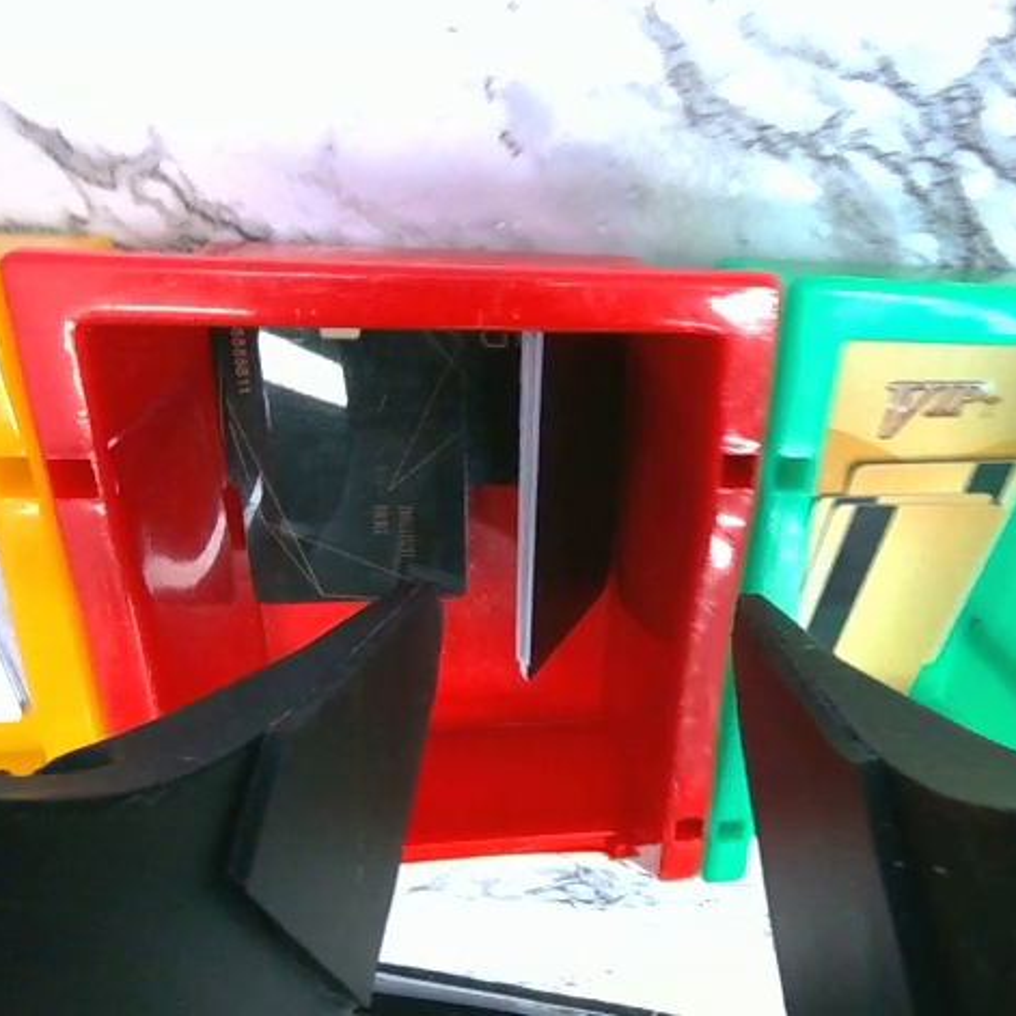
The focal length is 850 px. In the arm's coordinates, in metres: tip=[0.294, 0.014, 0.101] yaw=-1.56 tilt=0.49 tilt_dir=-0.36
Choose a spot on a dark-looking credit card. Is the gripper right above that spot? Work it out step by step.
Dark-looking credit card: at (346, 454)
Going straight down, the gripper lands at: (548, 513)
Gap right in the picture ≈ -0.045 m
Gap up in the picture ≈ 0.007 m
Picture right, in the arm's axes = (cos(yaw), sin(yaw)) = (cos(-1.56), sin(-1.56)) = (0.011, -1.000)
Picture up, in the arm's axes = (-sin(yaw), cos(yaw)) = (1.000, 0.011)
Move = gap right * picture right + gap up * picture up = -0.045 * (0.011, -1.000) + 0.007 * (1.000, 0.011) = (0.007, 0.045) m
Goal = tip + move = (0.294, 0.014) + (0.007, 0.045) = (0.301, 0.059) m
Length of the move = sqrt(0.007^2 + 0.045^2) = 0.046 m
Lined up (within 0.02 m)? 0.046 >= 0.02, so no
